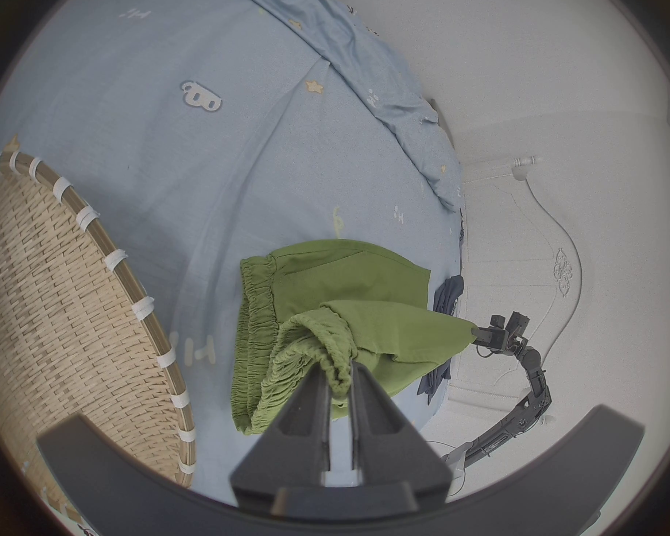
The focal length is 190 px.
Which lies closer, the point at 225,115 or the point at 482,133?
the point at 225,115

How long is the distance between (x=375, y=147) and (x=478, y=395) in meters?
1.124

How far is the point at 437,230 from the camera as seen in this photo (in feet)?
2.086

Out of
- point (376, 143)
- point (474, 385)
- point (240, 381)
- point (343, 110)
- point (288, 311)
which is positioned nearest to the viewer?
point (240, 381)

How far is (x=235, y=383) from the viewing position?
146 millimetres

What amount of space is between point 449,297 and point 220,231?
0.731m

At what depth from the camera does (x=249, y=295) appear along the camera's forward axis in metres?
0.165

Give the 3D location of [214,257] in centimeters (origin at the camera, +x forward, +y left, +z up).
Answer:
(15.5, 11.0, 0.9)

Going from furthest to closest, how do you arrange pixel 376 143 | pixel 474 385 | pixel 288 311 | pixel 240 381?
1. pixel 474 385
2. pixel 376 143
3. pixel 288 311
4. pixel 240 381

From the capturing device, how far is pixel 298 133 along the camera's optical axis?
22.1 centimetres

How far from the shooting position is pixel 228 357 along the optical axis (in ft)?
0.520

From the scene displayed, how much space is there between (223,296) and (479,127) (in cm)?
194.0

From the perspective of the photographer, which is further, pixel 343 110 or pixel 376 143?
pixel 376 143

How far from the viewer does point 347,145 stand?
0.291m

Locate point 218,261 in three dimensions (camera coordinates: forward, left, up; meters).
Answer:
(0.158, 0.107, 0.005)

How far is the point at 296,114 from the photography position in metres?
0.217

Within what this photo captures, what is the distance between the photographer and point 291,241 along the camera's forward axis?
8.46 inches

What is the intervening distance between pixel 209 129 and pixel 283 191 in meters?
0.106

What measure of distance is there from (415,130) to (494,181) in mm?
875

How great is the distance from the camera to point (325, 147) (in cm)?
25.6

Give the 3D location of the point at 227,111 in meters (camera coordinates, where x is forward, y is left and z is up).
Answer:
(0.153, 0.119, 0.171)

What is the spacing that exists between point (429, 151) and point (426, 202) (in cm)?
16.9
